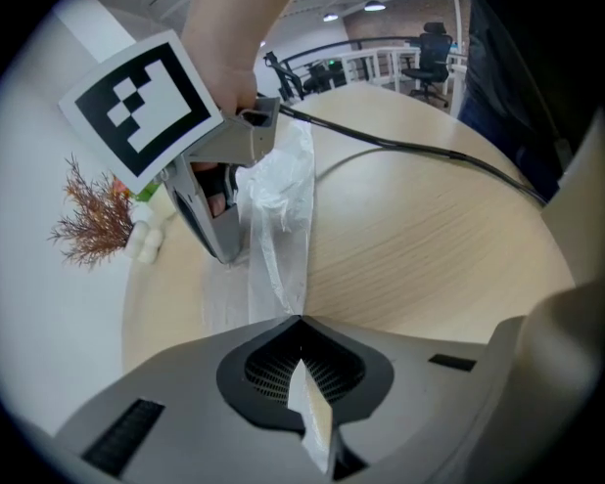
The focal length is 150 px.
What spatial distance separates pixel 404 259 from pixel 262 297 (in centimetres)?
14.1

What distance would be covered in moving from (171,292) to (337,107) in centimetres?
55.1

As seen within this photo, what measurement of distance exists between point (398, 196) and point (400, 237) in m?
0.047

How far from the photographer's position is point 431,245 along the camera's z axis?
0.345ft

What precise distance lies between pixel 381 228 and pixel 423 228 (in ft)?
0.129

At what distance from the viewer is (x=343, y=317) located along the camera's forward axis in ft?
0.372

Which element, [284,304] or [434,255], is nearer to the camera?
[434,255]

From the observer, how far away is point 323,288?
130mm

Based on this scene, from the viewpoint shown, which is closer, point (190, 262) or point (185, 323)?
point (185, 323)

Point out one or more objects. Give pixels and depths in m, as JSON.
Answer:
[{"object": "bag", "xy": [281, 208], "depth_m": 0.189}]

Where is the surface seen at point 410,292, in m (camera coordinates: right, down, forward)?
(0.086, 0.040, 0.099)

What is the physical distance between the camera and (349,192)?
161mm

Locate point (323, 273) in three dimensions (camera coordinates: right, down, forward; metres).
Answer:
(0.020, 0.029, 0.136)

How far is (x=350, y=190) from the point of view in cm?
16.1

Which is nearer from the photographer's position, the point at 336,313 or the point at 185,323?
the point at 336,313

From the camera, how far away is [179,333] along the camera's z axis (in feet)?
0.607

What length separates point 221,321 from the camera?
159mm

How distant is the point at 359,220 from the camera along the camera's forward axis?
14.2cm
